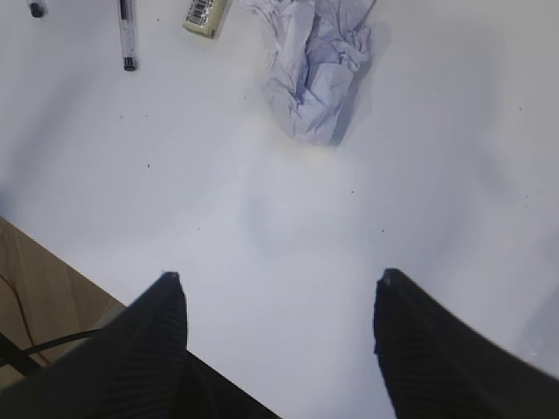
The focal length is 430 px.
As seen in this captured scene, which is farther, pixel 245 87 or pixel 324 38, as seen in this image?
pixel 245 87

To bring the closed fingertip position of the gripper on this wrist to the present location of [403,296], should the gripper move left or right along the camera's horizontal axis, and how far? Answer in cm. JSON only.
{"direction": "right", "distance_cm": 2.9}

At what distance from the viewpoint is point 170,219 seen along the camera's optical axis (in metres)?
0.33

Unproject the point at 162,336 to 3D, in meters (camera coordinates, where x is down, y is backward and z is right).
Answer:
(0.032, -0.096, -0.027)

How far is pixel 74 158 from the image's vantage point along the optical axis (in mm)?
353

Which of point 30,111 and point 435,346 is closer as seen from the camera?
point 435,346

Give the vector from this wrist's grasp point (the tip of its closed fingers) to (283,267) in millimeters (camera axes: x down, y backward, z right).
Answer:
(28, -188, 3)

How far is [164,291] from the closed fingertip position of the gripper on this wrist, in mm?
33

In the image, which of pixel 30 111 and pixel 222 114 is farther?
pixel 30 111

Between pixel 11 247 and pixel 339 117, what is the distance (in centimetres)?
137.3

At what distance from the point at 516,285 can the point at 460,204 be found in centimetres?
6.0

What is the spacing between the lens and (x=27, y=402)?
6.2 centimetres

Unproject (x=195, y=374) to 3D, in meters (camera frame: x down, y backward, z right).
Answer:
(0.138, -0.328, -0.066)

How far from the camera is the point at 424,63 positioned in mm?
286

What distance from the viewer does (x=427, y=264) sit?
28.4cm

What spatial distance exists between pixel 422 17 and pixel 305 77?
0.09 metres

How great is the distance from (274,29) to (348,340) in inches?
8.39

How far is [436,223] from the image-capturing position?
0.28 m

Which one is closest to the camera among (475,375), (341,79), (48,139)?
(475,375)

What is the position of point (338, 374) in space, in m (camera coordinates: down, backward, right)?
(0.126, -0.298, 0.039)

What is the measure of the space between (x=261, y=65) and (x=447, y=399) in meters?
0.28

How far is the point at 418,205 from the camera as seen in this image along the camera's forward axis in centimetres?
28.6

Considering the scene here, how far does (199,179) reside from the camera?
0.33m

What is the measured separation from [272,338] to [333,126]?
0.16 meters

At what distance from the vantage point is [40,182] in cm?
36.2

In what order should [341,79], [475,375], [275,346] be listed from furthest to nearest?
[275,346] > [341,79] > [475,375]

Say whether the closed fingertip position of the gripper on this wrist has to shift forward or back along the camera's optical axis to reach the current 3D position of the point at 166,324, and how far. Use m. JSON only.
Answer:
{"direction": "back", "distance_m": 0.022}
